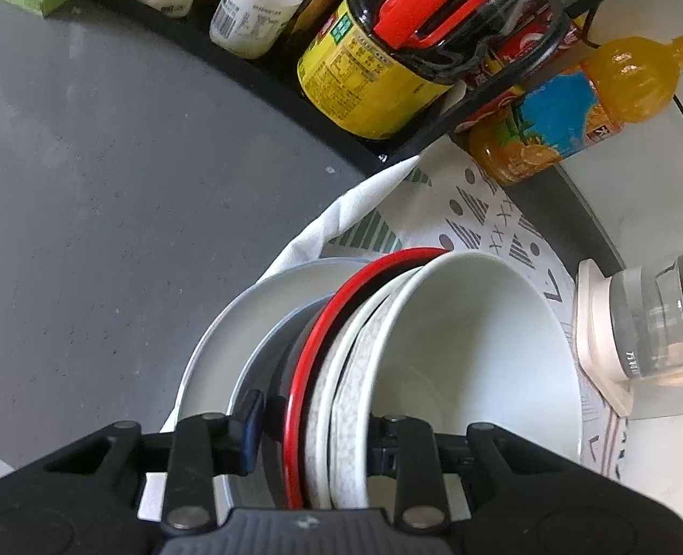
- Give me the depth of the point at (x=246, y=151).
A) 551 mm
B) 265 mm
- B
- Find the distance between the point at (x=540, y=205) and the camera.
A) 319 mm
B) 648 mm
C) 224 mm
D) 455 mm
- D
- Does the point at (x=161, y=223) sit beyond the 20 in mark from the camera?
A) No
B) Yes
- A
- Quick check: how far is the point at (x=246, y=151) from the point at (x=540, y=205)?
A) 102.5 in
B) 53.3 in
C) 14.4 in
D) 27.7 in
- C
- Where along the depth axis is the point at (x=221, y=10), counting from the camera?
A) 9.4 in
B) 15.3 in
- A
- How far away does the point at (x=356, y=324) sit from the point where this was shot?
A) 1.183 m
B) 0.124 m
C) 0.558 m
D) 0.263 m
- B
